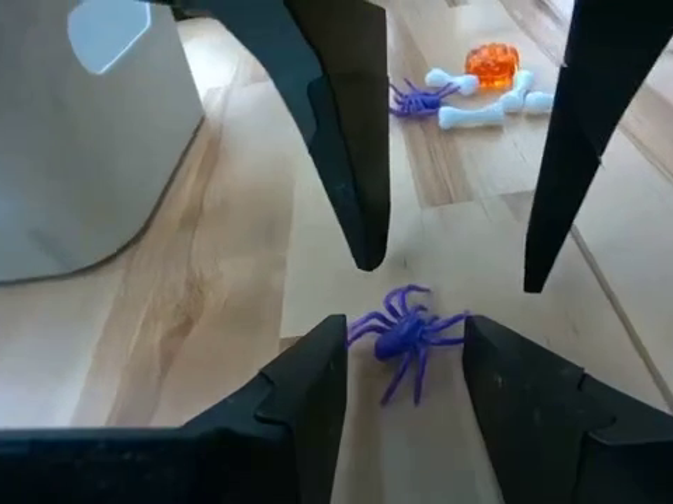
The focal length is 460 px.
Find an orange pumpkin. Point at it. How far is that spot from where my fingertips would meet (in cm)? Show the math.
Where the fingertips would meet: at (409, 335), depth ~ 11.0 cm
Orange pumpkin: at (492, 63), depth ~ 19.6 cm
Forward = object depth - fingertip depth = 19.6 - 11.0 = 8.6 cm
Right of the fingertips ~ 4.4 cm
Down from the fingertips ~ -10.3 cm
Distance = sqrt(forward**2 + right**2 + down**2) = sqrt(8.6**2 + 4.4**2 + (-10.3)**2) = 14.1 cm
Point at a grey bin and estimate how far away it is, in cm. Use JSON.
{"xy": [41, 140], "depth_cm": 12.7}
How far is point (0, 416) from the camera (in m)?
0.12
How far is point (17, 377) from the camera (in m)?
0.13
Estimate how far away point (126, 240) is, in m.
0.16
